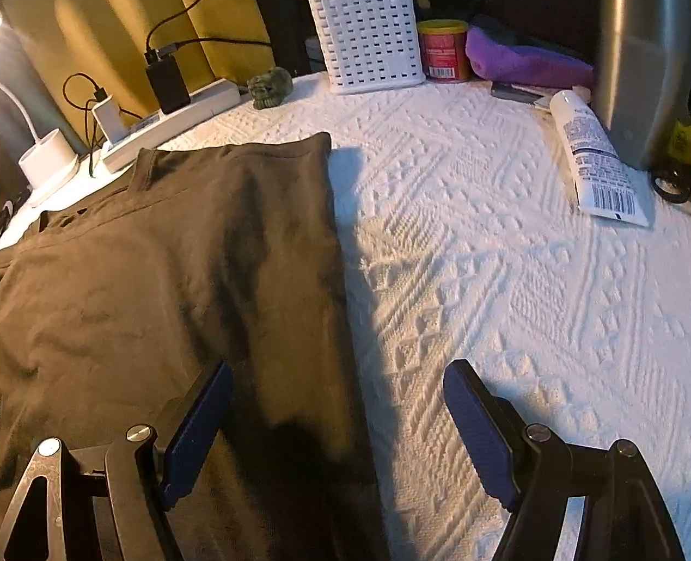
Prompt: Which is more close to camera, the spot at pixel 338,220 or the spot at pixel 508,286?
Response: spot at pixel 508,286

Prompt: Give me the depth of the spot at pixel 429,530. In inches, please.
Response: 3.5

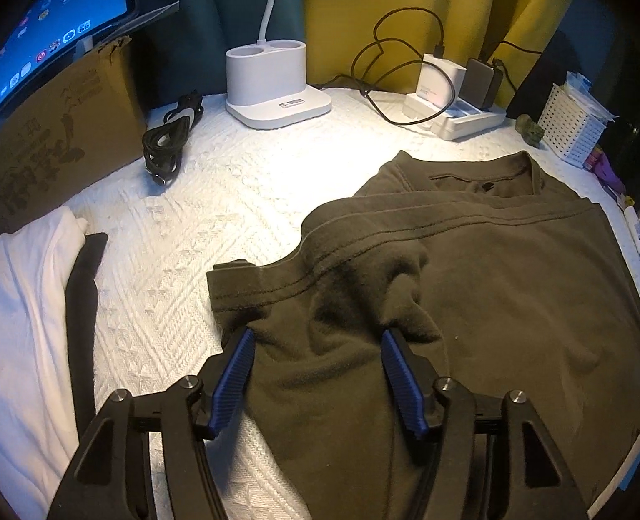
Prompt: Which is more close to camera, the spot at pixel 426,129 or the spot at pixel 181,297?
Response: spot at pixel 181,297

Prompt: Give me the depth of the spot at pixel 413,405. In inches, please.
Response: 2.7

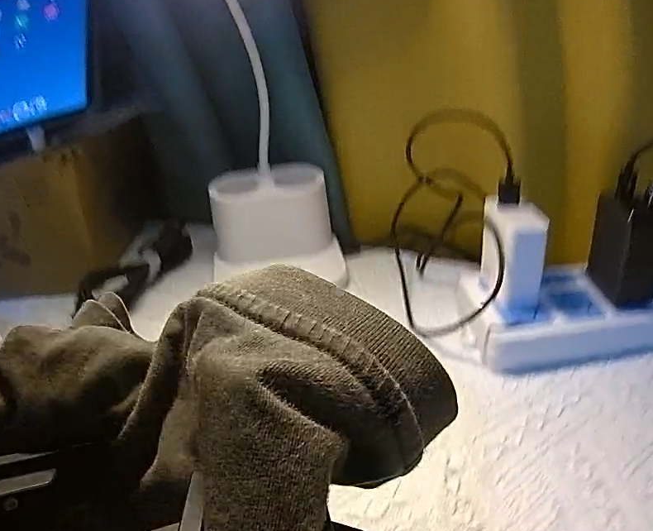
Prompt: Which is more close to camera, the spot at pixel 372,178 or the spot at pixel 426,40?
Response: spot at pixel 426,40

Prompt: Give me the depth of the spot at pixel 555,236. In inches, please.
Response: 14.4

